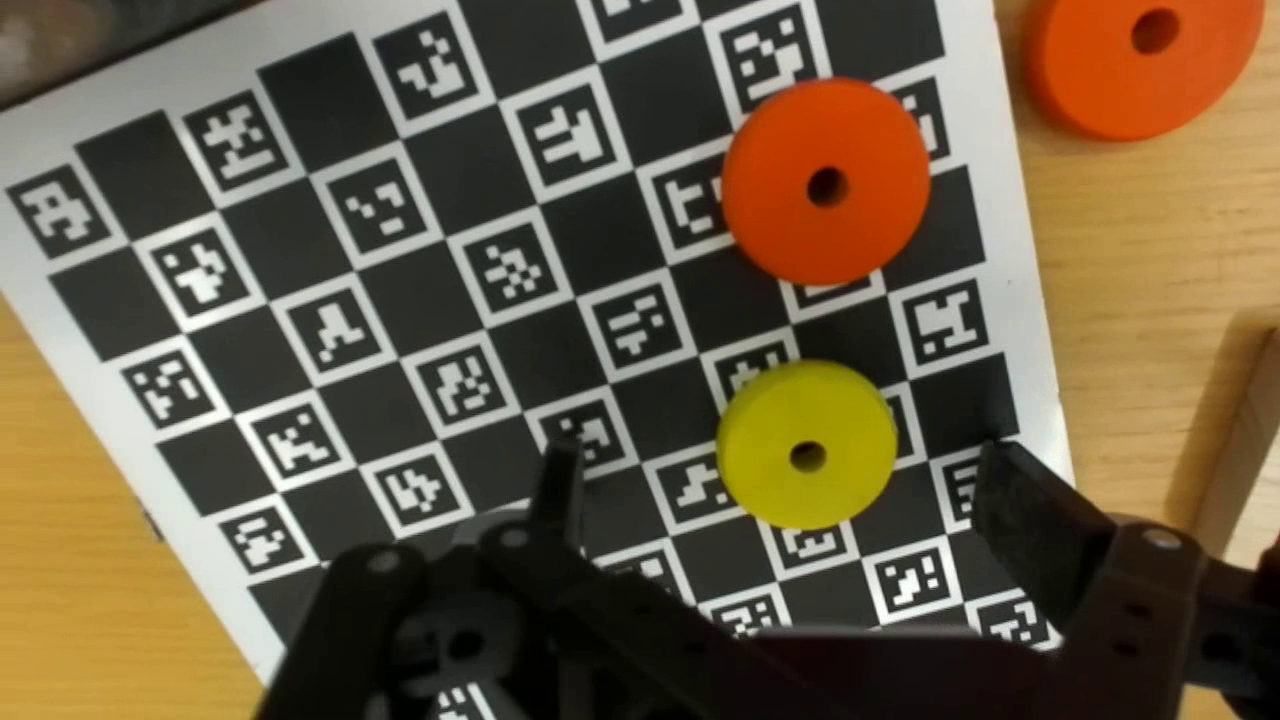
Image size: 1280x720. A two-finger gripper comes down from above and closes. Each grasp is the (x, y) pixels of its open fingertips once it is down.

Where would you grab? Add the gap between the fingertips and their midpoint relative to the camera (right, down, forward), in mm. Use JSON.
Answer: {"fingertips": [[675, 486], [934, 382]], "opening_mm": 59, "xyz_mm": [34, 15, 157]}

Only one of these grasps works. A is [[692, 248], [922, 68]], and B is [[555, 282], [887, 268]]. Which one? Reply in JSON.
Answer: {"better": "A", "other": "slips"}

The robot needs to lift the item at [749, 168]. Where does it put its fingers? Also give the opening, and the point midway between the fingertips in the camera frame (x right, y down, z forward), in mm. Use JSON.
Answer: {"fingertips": [[746, 319], [898, 26]], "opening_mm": 59, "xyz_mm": [33, -35, 139]}

